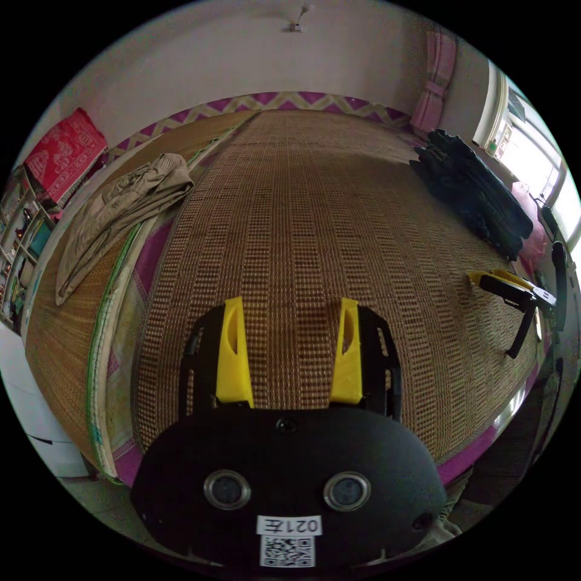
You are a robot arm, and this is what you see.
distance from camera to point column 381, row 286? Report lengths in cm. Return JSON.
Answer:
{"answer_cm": 13.8}
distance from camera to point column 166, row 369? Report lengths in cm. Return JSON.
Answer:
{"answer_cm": 9.7}
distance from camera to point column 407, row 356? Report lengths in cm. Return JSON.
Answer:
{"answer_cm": 11.2}
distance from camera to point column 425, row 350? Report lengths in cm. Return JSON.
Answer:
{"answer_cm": 11.4}
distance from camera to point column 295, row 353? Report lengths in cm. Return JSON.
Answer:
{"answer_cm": 11.1}
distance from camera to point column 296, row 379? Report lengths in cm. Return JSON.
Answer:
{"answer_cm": 10.3}
